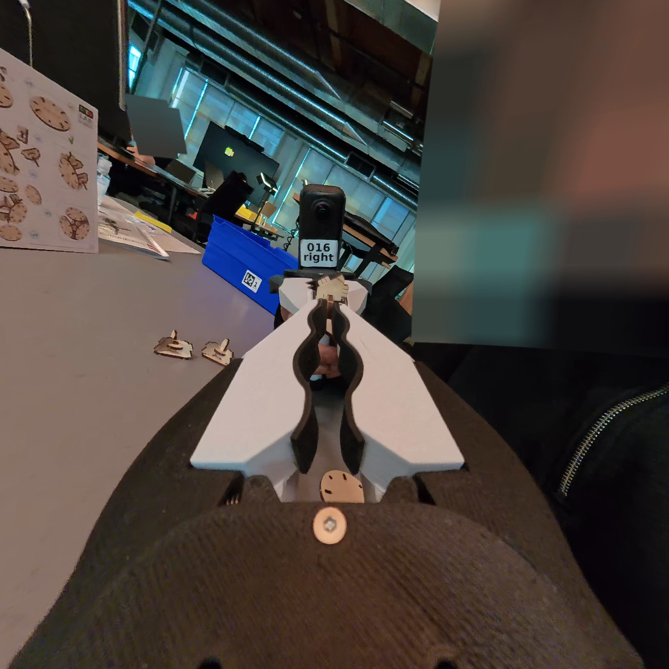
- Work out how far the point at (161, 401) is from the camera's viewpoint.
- 21.0 centimeters
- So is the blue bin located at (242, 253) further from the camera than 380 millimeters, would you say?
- yes
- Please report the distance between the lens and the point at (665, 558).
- 14.1 centimeters
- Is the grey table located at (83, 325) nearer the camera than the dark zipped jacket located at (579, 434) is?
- no
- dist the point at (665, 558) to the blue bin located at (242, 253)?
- 60.9 centimeters
